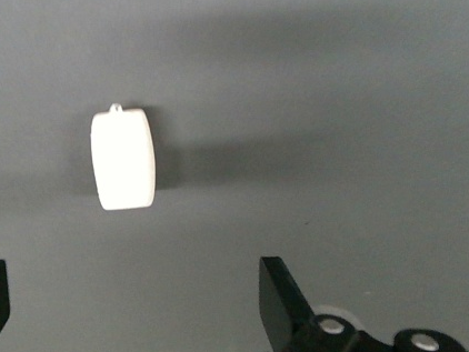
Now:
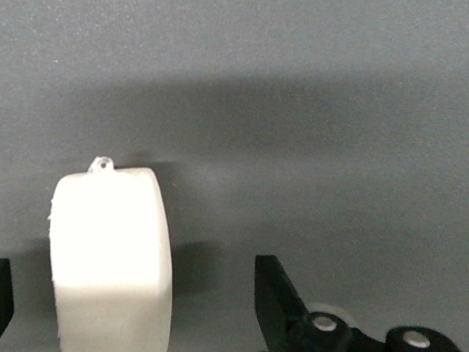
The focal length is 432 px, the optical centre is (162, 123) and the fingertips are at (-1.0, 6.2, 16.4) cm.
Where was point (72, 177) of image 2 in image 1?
[100, 115]
